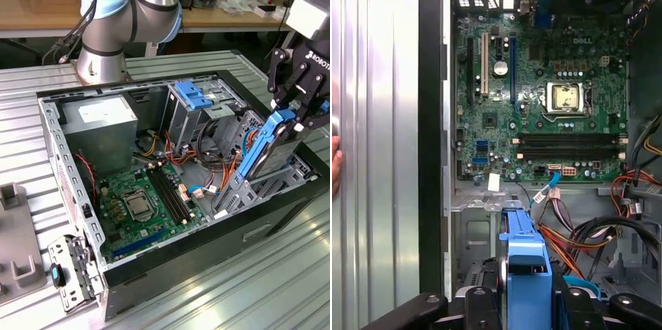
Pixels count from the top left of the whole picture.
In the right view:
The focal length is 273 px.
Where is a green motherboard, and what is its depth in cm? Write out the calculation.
Pixel: (545, 103)
Edge pixels: (541, 29), (541, 180)
Size in the image = 180 - 29 = 151 px
True size ≈ 21.8 cm
Distance from the camera = focal length × true size / size in the image = 273 × 21.8 / 151 = 39.4 cm
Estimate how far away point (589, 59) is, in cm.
38.9
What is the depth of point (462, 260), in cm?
40.6
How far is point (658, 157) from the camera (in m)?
0.398
